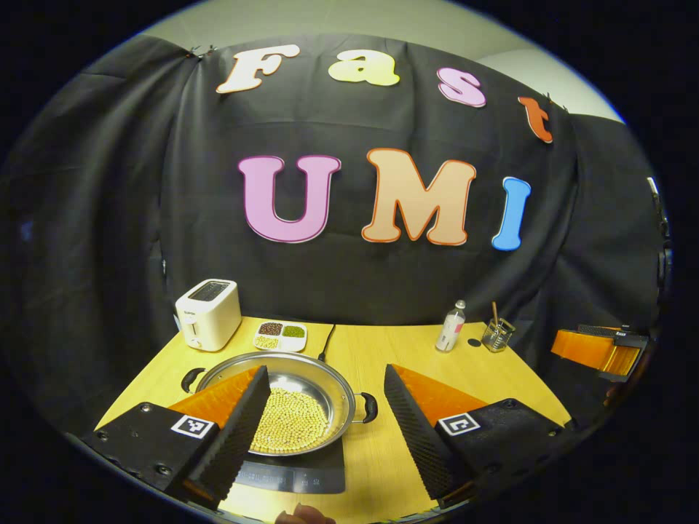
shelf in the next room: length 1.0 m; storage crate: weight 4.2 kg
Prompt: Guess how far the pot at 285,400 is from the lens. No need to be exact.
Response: About 0.36m from the camera.

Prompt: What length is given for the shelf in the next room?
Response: 1.0 m

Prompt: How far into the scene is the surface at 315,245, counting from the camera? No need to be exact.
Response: Looks like 0.68m.

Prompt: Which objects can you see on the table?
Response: toaster, divided dish, pot, cooktop, bottle, glass holder

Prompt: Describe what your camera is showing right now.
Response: Two gripper fingers reach over a wooden table with kitchen items on it, in front of a black curtain decorated with colorful letters.

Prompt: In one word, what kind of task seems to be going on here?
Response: cooking

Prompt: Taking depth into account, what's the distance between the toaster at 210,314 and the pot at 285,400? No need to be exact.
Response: Roughly 0.31m.

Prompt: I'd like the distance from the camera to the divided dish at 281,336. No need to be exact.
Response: Somewhere near 0.64m.

